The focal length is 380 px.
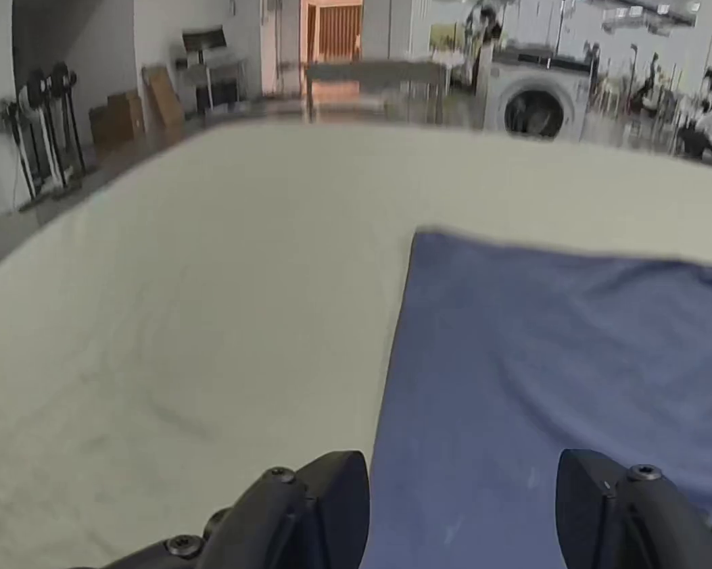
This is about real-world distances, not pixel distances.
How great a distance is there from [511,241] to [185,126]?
5.46 m

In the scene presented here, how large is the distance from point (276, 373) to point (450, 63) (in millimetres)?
1897

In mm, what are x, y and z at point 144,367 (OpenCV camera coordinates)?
(-194, 71, 315)

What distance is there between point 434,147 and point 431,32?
735.7 centimetres

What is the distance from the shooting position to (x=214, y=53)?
5139 millimetres

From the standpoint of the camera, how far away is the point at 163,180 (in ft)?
2.40

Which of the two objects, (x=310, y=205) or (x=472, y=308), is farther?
(x=310, y=205)

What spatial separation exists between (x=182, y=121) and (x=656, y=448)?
19.956 ft

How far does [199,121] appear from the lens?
4.93 m

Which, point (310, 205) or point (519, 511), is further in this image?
point (310, 205)

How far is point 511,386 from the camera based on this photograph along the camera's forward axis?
266 millimetres

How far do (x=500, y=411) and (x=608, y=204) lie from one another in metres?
0.50

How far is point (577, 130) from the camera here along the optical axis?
1839 mm

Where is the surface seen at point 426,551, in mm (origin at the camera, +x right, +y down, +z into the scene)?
(30, 150, 179)

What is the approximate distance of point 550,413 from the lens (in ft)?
0.78

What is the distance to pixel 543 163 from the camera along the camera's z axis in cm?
73.6

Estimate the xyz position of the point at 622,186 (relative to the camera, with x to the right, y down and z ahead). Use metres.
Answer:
(0.525, -0.207, 0.624)

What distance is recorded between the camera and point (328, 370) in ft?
0.99

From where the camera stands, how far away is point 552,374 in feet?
0.88

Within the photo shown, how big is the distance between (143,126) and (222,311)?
5.51m

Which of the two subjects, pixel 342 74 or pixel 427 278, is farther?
pixel 342 74

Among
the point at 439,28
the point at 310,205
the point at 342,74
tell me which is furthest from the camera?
the point at 439,28

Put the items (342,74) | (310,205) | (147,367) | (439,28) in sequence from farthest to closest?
(439,28), (342,74), (310,205), (147,367)
